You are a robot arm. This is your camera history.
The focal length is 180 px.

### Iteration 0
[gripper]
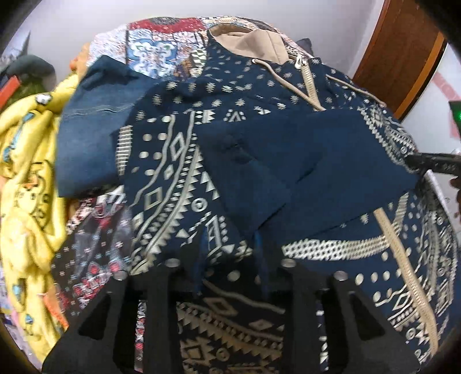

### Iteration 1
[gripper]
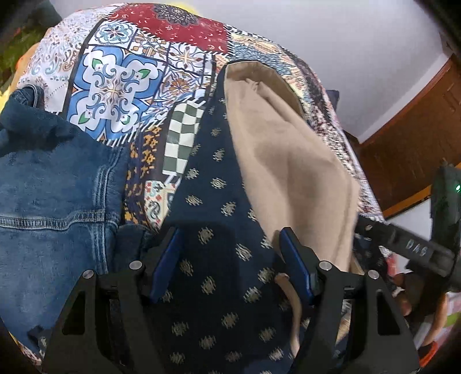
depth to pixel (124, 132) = 18.1 cm
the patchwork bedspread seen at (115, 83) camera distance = 16.0 cm
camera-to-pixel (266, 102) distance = 17.9 cm
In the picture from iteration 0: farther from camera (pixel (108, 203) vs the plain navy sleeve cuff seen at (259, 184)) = pixel (108, 203)
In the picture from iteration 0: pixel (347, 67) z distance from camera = 140.6 cm
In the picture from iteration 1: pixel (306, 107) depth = 23.7 cm
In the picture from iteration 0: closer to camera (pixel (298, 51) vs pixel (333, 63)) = pixel (298, 51)
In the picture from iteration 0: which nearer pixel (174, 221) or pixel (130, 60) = pixel (174, 221)
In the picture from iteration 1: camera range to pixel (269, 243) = 10.9 cm
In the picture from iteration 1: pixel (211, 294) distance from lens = 9.1 cm
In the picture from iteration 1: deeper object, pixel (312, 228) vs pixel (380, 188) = pixel (380, 188)
